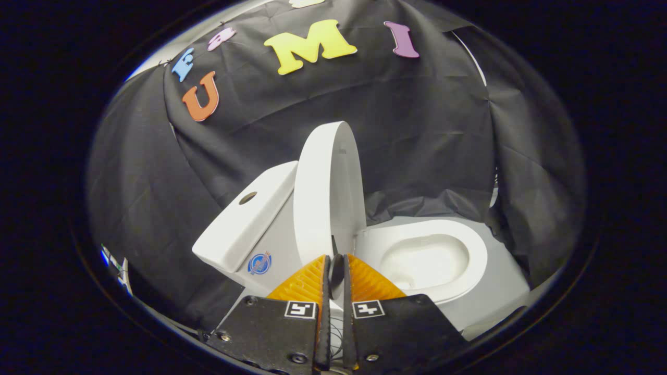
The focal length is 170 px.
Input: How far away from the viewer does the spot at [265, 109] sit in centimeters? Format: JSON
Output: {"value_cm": 44.0}
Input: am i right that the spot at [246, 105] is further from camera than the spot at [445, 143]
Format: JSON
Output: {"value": false}
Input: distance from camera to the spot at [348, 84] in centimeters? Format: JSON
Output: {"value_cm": 39.9}
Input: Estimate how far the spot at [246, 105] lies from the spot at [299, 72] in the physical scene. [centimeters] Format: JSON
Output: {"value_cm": 21.4}
